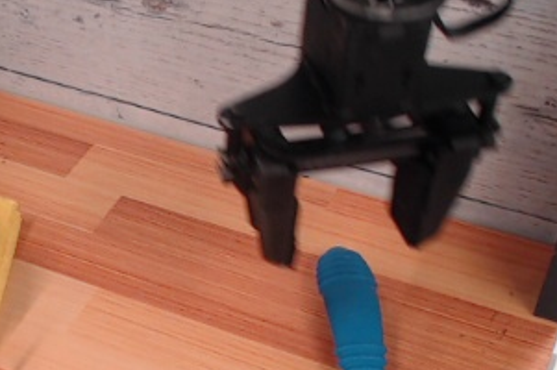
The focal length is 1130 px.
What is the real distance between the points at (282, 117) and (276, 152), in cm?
1.4
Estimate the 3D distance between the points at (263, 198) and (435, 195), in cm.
6.6
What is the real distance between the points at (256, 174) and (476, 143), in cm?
7.8
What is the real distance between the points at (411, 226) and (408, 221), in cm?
0.4
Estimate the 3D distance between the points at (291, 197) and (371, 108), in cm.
4.1
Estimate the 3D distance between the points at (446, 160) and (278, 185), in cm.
6.2
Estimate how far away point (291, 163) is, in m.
0.393
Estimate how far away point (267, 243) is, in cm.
41.5
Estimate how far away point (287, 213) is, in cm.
40.4
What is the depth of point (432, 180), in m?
0.409
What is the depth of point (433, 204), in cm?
41.5
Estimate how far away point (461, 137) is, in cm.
39.7
